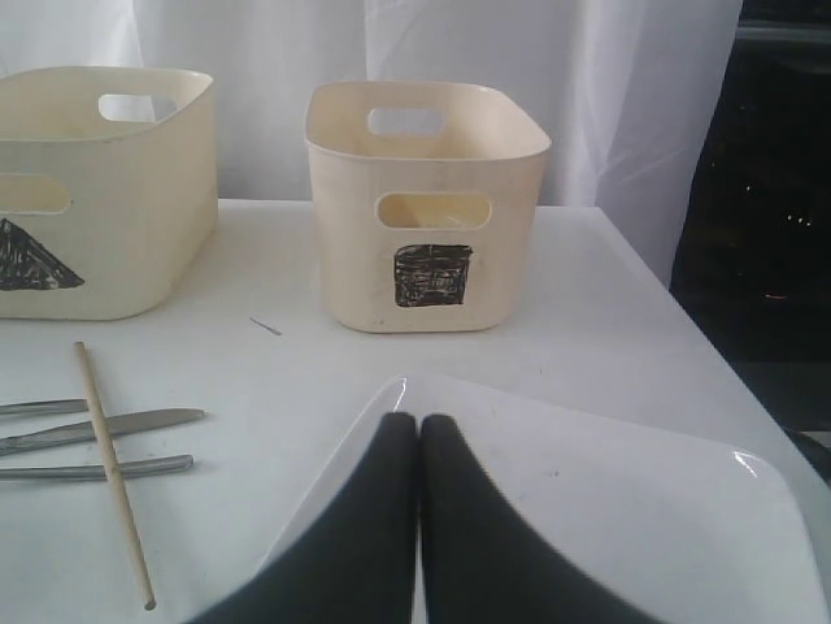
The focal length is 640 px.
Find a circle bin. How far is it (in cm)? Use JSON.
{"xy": [425, 215], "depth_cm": 63.2}
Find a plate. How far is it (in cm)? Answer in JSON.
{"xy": [684, 523], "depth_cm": 32.4}
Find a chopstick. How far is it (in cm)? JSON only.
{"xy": [99, 423], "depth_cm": 36.9}
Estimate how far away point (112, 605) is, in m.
0.276
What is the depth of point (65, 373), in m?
0.412
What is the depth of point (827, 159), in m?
1.228
